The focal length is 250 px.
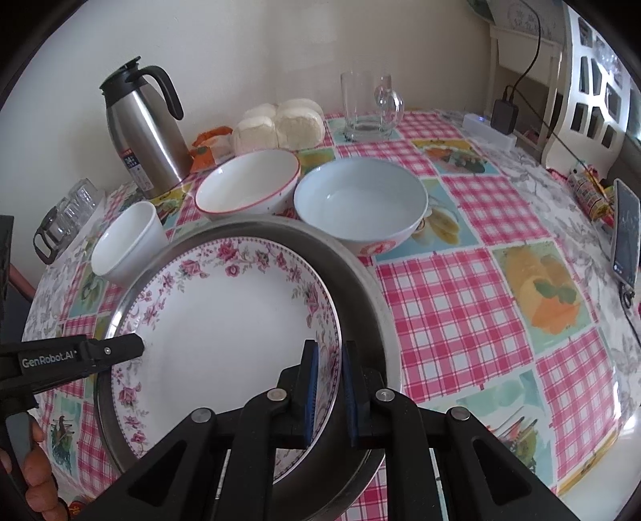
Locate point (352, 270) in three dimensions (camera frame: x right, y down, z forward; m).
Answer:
(0.016, -0.007, 0.144)

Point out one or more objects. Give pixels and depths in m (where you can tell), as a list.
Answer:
- phone (625, 236)
- steel thermos (144, 132): 0.273 m
- glass mug (369, 108)
- red-rimmed bowl (248, 184): 0.267 m
- white bowl (120, 244): 0.251 m
- pale blue bowl (361, 200): 0.228 m

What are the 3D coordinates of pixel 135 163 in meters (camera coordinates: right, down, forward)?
(-0.334, -0.210, 0.300)

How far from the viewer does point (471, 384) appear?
0.494ft

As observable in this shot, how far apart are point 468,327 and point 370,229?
119 millimetres

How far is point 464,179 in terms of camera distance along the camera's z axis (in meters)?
0.275

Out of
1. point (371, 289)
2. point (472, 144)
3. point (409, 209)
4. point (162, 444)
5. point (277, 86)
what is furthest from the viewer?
point (277, 86)

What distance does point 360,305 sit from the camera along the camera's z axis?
133mm

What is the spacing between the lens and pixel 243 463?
1.79 inches

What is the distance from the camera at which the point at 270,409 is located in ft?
0.222

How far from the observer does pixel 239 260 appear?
18.3 cm

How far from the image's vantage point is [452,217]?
24.1 centimetres

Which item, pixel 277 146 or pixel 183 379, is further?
pixel 277 146

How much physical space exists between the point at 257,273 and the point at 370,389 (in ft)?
0.417

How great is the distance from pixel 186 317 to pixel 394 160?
1.042 feet

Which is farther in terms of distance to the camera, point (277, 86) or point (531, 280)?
point (277, 86)

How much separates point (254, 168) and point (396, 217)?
0.172 metres

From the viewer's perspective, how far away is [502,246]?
0.212 m
